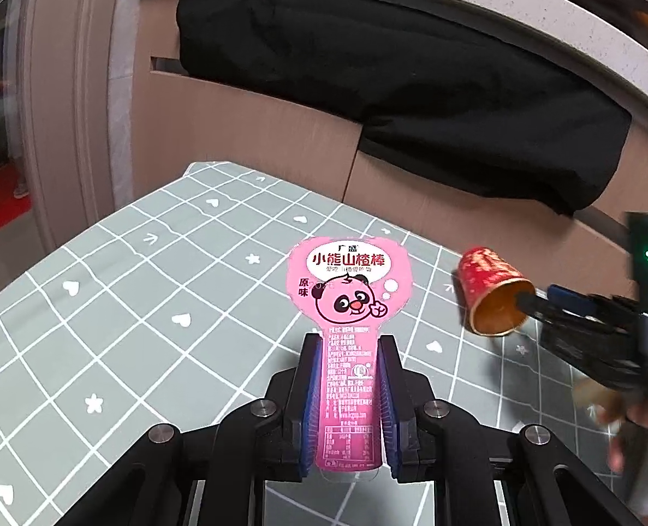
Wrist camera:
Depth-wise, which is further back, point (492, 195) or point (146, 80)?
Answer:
point (146, 80)
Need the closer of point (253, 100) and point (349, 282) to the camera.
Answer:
point (349, 282)
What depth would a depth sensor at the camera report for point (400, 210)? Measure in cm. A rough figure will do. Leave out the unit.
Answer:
43
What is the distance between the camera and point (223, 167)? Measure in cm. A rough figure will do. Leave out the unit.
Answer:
45
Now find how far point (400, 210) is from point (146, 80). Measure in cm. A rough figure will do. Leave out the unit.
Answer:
53
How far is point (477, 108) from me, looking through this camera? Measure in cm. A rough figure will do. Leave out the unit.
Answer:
31
